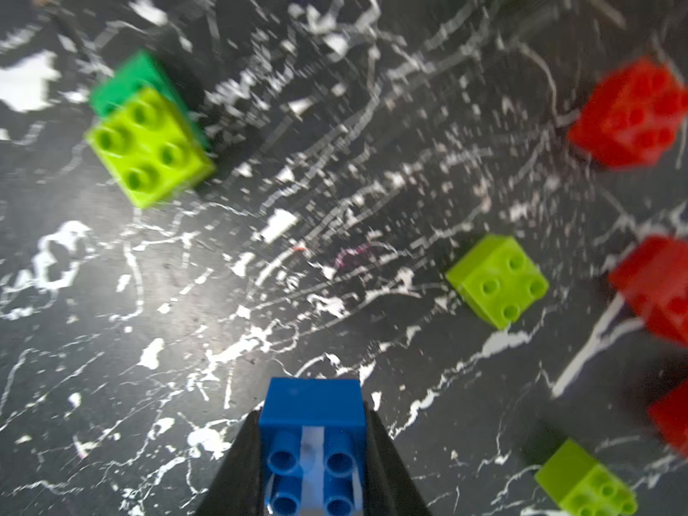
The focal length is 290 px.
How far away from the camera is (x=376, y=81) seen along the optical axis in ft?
0.483

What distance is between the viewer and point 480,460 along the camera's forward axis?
0.186m

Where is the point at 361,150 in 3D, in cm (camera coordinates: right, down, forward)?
(0.8, -5.1, 15.1)

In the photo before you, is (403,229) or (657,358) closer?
(403,229)

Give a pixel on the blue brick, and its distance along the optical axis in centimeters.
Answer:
(311, 401), 8.6 centimeters

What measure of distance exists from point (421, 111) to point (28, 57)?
0.634 feet

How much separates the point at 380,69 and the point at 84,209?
0.165 m

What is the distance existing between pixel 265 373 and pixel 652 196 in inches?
9.04

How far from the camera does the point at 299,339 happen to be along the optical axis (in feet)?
0.530

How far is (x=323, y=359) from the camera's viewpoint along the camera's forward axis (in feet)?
0.541

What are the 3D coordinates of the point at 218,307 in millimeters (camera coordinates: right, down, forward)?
(-70, 25, 154)

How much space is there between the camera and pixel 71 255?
0.141 metres

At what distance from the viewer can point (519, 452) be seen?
188mm

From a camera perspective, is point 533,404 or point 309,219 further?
point 533,404

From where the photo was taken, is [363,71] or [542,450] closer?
[363,71]

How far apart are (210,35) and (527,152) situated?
0.554 feet

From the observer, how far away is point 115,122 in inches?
4.00

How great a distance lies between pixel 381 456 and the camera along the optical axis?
0.235 ft
